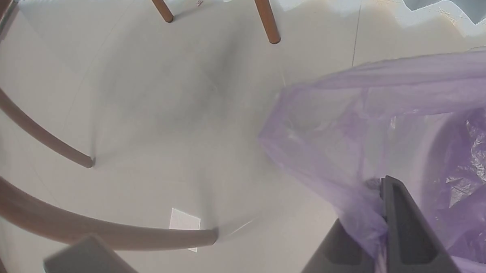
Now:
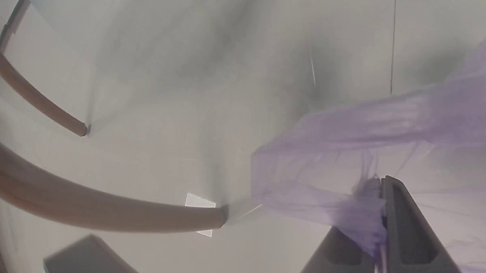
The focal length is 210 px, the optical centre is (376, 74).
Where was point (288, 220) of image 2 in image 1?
[264, 238]
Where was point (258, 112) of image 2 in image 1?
[239, 155]
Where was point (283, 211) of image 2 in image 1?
[260, 231]
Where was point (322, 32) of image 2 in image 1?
[290, 85]
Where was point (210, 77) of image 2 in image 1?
[199, 124]
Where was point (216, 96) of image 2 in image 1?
[205, 140]
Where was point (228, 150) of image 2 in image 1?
[217, 185]
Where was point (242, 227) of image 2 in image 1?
[230, 243]
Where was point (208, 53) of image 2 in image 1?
[196, 102]
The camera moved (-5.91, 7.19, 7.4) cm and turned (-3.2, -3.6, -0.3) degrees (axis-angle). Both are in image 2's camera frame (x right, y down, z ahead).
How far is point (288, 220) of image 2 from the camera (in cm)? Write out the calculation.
Same point in image 1: (264, 238)
Lens distortion: too large to triangulate
Depth by eye: about 21.5 cm
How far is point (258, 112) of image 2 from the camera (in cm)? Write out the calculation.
Same point in image 1: (239, 155)
Lens distortion: too large to triangulate
Depth by eye: about 27.4 cm
